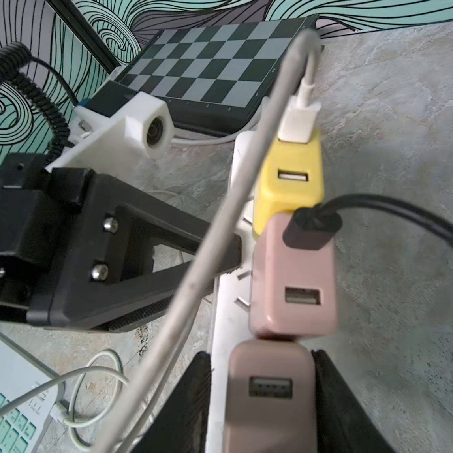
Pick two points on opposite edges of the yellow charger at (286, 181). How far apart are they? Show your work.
True size ≈ 2.5 cm
Opposite edges: (257, 184), (323, 179)
Size in the image = √((323 − 257)² + (184 − 179)²) = 66 px
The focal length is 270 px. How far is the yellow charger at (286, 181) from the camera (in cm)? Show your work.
Distance from the camera = focal length × true size / size in the image = 270 × 2.5 / 66 = 10.2 cm
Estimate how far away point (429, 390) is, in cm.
16.7
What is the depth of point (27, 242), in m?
0.103
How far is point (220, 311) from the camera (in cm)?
12.4
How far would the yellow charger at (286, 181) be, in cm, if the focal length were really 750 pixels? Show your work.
Distance from the camera = focal length × true size / size in the image = 750 × 2.5 / 66 = 28.4 cm
